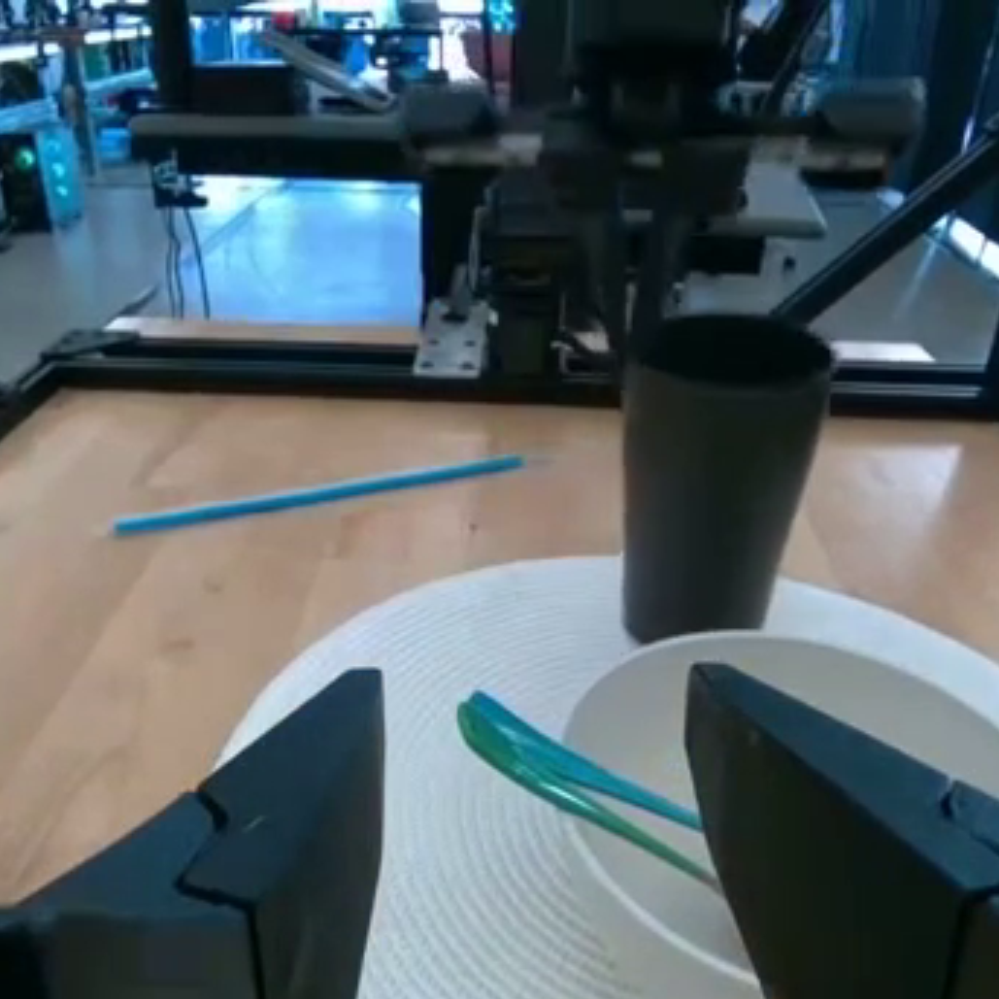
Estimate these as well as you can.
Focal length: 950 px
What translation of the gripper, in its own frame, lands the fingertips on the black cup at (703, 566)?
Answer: 9.7 cm to the right, 9.0 cm down, 26.5 cm forward
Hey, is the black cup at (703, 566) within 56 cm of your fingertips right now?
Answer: Yep
